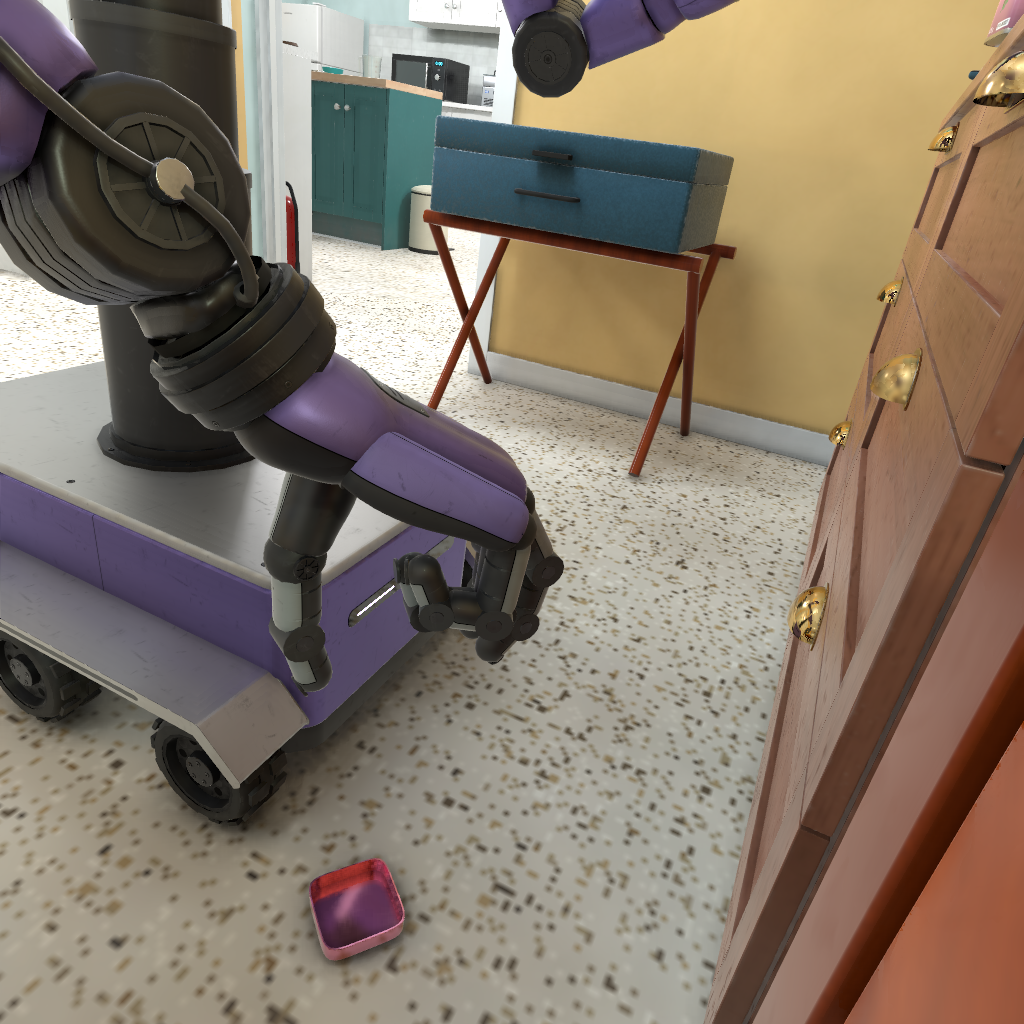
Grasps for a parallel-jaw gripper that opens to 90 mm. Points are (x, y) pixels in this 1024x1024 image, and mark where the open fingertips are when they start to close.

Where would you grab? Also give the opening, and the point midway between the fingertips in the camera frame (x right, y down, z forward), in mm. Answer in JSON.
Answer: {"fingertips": [[304, 895], [398, 883]], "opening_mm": 90, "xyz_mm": [-156, 368, 697]}

